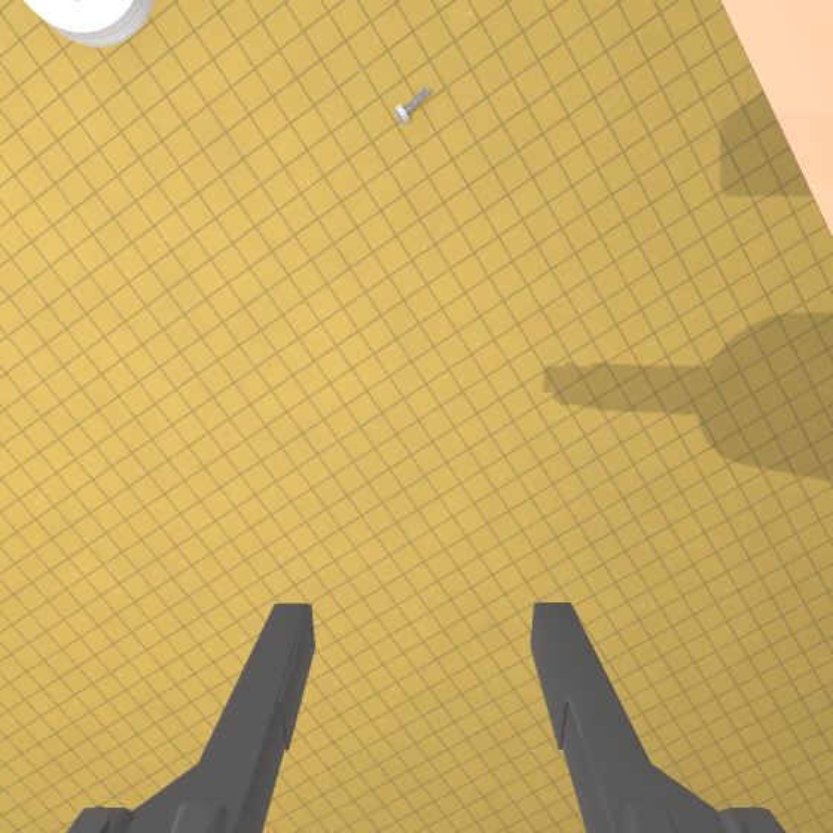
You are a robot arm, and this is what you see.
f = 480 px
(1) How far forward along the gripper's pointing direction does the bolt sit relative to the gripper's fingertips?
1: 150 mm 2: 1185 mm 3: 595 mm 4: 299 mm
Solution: 4
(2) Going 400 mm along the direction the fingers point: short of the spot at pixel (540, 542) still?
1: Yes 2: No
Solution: 2
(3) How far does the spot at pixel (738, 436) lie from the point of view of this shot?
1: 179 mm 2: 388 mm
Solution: 2
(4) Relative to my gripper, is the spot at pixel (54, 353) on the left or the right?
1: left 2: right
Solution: 1
